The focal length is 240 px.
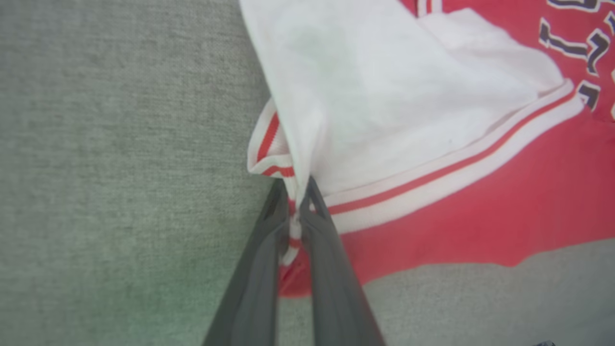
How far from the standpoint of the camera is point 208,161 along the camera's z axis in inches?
3.45

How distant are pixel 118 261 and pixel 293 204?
0.218ft

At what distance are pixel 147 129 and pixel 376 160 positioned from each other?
9.0cm

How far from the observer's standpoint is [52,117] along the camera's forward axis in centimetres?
7.6

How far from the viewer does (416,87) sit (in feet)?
0.325

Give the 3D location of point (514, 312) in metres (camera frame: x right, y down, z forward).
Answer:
(0.127, 0.091, 0.136)

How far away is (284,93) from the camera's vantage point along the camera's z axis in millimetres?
89

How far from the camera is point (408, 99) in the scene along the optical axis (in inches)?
3.91

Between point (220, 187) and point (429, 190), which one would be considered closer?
point (220, 187)

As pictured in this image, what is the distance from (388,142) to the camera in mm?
104

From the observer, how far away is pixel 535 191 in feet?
0.433

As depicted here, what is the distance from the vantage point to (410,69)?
9.8cm

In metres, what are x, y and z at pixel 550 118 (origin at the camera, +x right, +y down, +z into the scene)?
(0.135, -0.025, 0.124)

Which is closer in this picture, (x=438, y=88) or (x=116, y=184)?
(x=116, y=184)

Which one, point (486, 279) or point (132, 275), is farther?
point (486, 279)

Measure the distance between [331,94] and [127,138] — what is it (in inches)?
3.00

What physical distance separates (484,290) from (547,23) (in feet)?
0.493

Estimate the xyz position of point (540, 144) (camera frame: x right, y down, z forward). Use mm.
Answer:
(132, -11, 128)

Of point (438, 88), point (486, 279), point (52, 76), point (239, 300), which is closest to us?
point (239, 300)

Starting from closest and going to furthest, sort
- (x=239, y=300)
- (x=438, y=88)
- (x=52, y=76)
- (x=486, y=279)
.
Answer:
1. (x=239, y=300)
2. (x=52, y=76)
3. (x=438, y=88)
4. (x=486, y=279)

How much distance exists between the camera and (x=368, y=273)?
11.0 cm

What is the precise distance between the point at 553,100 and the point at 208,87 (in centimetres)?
17.6
